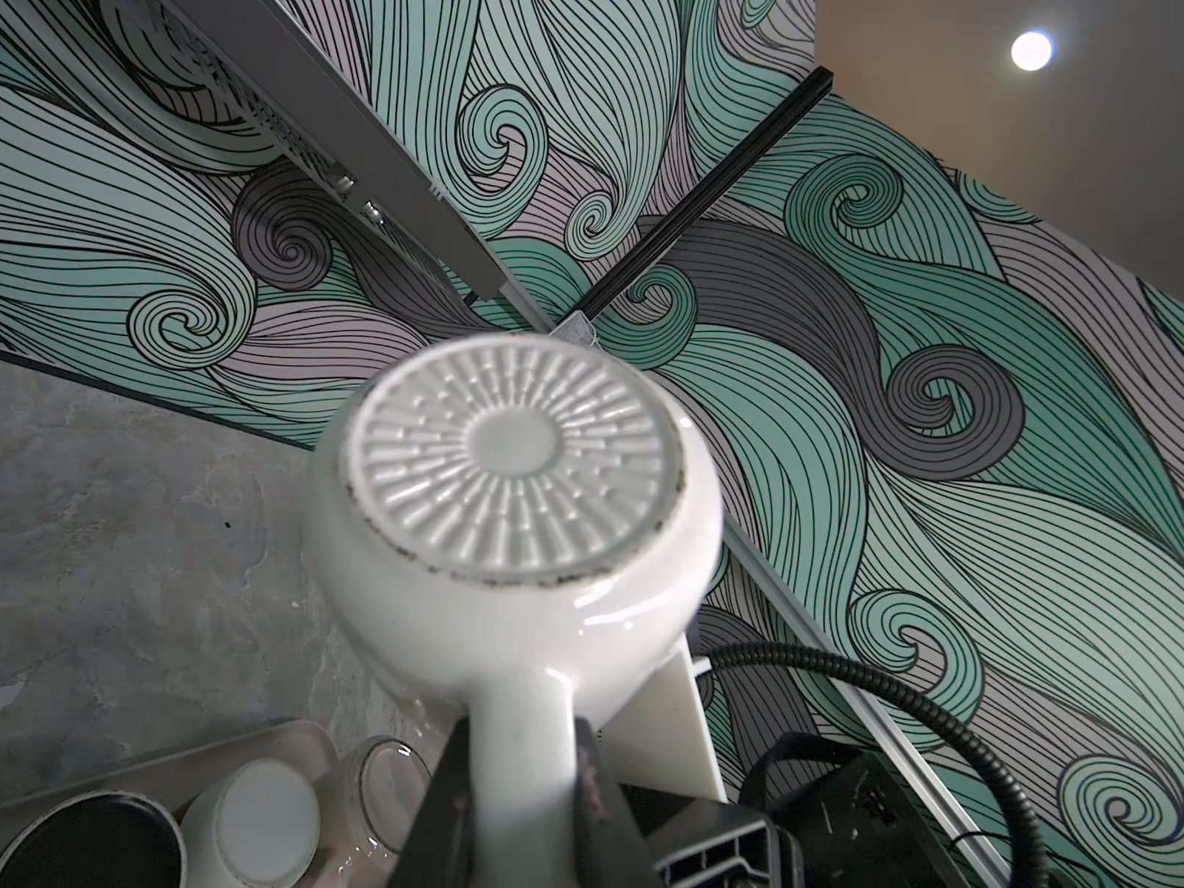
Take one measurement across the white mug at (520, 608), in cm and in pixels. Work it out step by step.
True size ≈ 6.2 cm
Opposite edges: (308, 513), (655, 669)
Size in pixels = √((655 − 308)² + (669 − 513)²) = 380 px
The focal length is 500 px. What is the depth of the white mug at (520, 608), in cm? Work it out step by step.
Depth = focal length × true size ÷ size in pixels = 500 × 6.2 ÷ 380 = 8.2 cm
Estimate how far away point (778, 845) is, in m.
0.162
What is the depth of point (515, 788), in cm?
6.9
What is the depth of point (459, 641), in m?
0.074
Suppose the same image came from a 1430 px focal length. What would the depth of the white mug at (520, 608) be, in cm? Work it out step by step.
Depth = focal length × true size ÷ size in pixels = 1430 × 6.2 ÷ 380 = 23.3 cm
